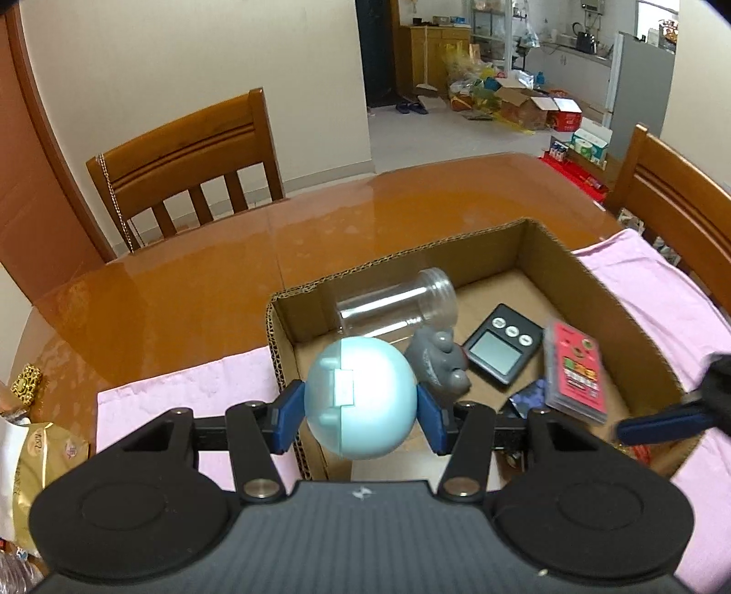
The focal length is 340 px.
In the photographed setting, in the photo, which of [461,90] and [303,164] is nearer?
[303,164]

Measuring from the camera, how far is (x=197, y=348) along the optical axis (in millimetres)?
309

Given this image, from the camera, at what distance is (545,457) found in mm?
66

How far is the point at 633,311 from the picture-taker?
11.17 inches

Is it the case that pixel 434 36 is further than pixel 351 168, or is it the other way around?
pixel 434 36

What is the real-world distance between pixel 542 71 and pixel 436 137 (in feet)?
8.747

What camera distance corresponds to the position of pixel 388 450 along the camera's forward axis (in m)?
0.131

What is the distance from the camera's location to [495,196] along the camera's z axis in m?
0.442

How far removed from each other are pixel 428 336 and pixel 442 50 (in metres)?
3.759

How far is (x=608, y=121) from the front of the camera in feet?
4.742

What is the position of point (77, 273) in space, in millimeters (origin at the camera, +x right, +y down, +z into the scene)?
(-1519, -180, 1341)

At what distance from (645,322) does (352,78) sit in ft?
6.191

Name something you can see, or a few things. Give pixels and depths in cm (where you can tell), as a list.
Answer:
- pale blue egg-shaped case (361, 398): 13.0 cm
- cardboard box (606, 297): 21.8 cm
- clear jar (395, 304)
- grey toy (437, 361): 21.5 cm

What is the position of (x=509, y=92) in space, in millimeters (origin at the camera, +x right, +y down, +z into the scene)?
(1318, -1910, 2378)

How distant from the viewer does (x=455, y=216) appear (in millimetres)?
412

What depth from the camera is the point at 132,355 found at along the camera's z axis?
308 mm

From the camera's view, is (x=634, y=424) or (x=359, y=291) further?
(x=359, y=291)

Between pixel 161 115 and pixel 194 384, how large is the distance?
1775 millimetres
